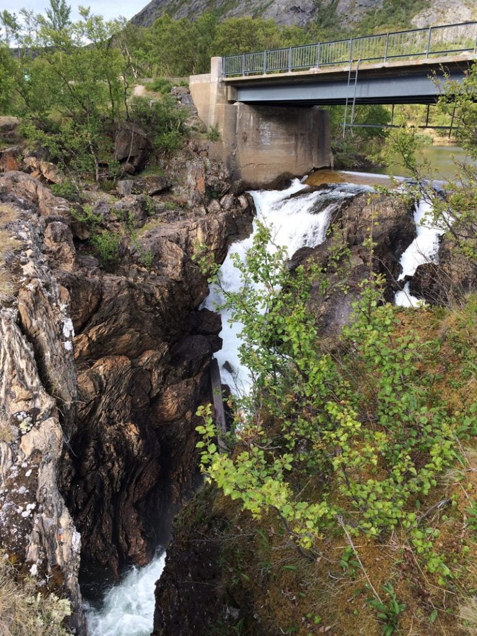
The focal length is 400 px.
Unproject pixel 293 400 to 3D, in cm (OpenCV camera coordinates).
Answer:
(79, 119, 574)

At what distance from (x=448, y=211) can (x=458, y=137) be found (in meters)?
1.83

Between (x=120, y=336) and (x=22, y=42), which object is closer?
(x=120, y=336)

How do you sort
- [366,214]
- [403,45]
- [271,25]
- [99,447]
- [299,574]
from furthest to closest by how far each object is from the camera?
[271,25] → [366,214] → [403,45] → [99,447] → [299,574]

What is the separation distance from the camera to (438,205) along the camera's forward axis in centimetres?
603

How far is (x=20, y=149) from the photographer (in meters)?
20.0

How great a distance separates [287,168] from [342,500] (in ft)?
79.3

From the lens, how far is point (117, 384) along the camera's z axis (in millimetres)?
12352

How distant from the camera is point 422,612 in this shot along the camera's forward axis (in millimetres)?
3846

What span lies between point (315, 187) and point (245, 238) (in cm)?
628

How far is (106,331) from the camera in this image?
40.3 ft

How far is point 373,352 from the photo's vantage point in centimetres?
457

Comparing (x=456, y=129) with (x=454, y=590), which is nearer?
(x=454, y=590)

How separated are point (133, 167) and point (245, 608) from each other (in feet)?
71.5

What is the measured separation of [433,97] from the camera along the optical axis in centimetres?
1596

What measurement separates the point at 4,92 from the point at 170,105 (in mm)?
8793

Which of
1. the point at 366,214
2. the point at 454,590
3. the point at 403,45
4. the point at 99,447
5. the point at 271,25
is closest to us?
the point at 454,590

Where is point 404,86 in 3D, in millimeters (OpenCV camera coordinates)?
(6468, -9041, 15547)

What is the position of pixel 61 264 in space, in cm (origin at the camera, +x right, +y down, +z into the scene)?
(-561, -169, 1264)

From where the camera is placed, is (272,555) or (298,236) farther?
(298,236)

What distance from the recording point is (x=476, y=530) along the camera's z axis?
4.05m

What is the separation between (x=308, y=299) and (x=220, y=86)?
2195 centimetres

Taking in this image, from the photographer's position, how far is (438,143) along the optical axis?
40969 millimetres
